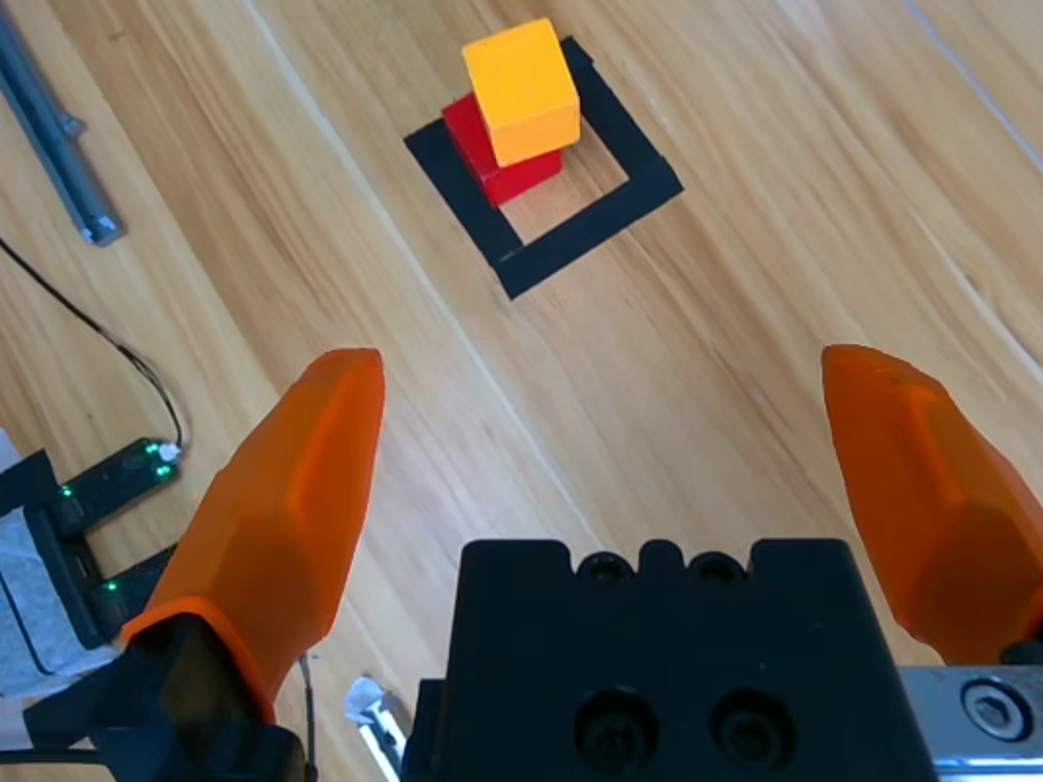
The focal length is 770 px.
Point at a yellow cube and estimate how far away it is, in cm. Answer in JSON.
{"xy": [520, 71], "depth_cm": 30.7}
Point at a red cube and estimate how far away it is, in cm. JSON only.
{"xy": [506, 182], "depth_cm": 36.7}
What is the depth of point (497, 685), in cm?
6.9
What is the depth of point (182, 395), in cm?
36.9
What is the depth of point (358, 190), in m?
0.385
